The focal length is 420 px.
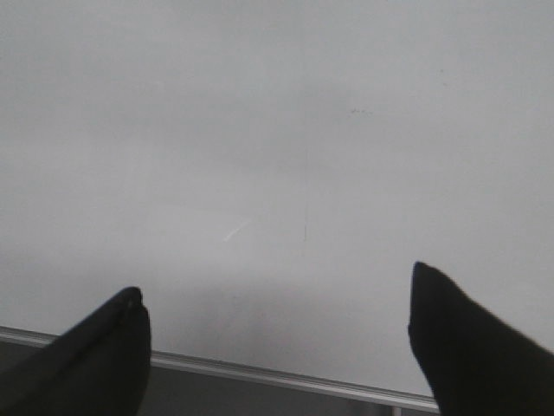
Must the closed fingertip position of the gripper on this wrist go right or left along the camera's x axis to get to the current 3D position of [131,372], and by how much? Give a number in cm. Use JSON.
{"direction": "left", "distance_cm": 3.6}

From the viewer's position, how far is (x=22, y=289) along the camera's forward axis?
0.354 metres

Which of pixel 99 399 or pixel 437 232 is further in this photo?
pixel 437 232

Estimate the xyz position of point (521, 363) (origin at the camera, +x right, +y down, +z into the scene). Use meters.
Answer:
(0.042, 0.029, 0.074)

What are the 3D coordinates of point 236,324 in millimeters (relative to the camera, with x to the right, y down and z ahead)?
(-35, 101, 342)

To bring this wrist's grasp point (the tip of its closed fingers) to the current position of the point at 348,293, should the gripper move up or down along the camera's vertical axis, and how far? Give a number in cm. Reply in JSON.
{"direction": "down", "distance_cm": 3.8}

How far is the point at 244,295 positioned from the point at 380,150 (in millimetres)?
150

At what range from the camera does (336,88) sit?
28.6 centimetres

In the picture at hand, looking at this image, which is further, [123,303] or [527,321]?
[527,321]

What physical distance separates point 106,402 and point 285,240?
0.219m

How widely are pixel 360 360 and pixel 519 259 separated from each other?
14.0 centimetres

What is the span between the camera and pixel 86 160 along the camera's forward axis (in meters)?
0.306

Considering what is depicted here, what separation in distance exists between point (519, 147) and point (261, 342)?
9.37 inches

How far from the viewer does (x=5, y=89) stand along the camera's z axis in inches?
11.81

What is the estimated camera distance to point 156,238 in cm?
31.7

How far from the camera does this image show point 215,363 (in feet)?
1.106

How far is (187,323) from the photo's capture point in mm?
345

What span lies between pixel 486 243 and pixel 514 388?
0.248 m

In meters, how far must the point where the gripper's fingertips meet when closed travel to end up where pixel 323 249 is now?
0.190

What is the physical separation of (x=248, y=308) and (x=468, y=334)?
0.263 metres

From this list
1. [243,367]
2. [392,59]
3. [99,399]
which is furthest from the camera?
[243,367]

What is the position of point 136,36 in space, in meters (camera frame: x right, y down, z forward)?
(-0.096, -0.109, 0.287)

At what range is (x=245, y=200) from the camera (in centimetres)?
30.2

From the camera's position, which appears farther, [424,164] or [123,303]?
[424,164]

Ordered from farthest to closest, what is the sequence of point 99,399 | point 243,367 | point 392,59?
point 243,367 > point 392,59 > point 99,399

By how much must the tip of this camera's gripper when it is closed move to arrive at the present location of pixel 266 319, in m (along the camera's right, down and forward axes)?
(-0.012, 0.064, 0.219)

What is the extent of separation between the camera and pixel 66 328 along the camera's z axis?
355 mm
